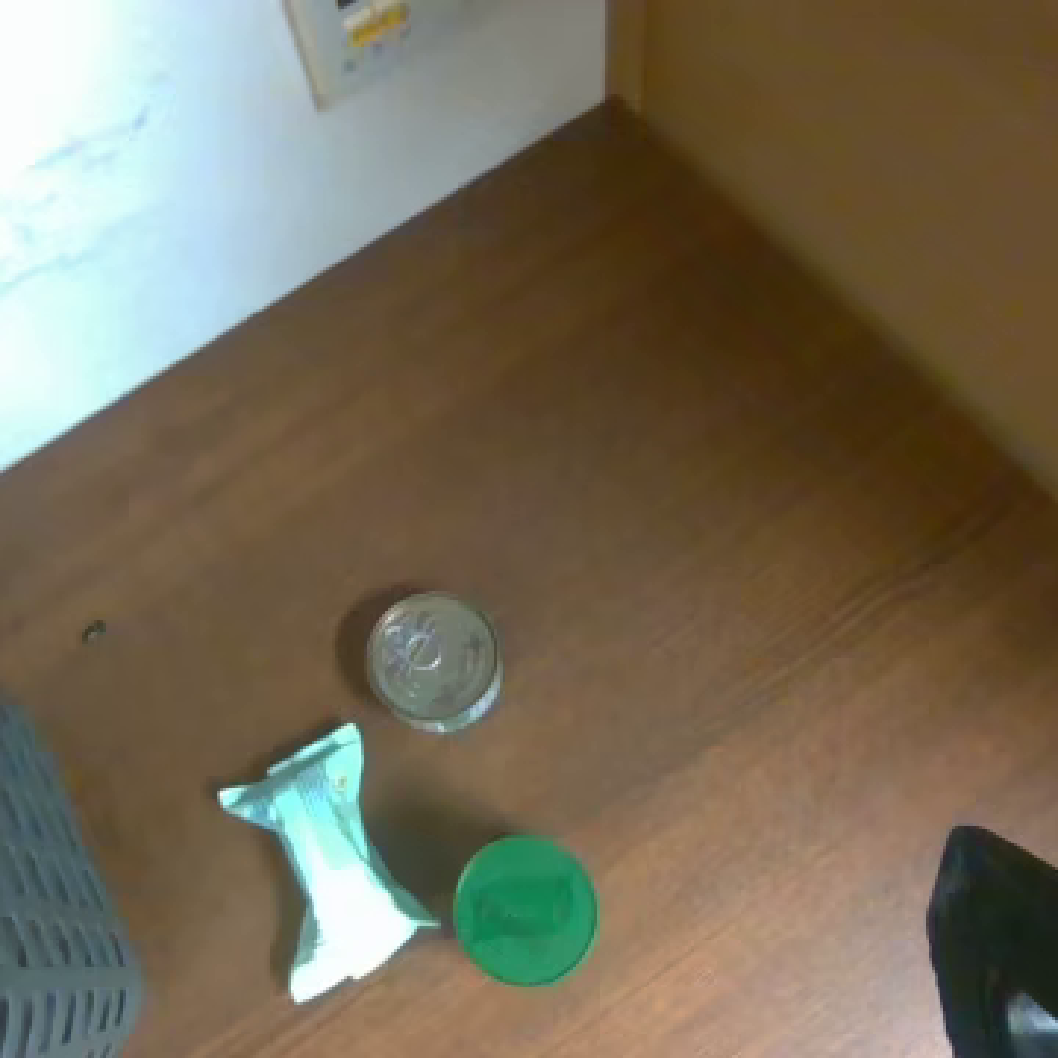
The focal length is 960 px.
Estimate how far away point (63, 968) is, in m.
0.391
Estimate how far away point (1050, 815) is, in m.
0.498
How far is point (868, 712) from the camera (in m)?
0.529
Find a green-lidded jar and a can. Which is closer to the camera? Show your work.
Green-lidded jar: at (527, 894), depth ≈ 43.6 cm
Can: at (436, 659), depth ≈ 53.8 cm
Depths: 43.6 < 53.8
Answer: green-lidded jar
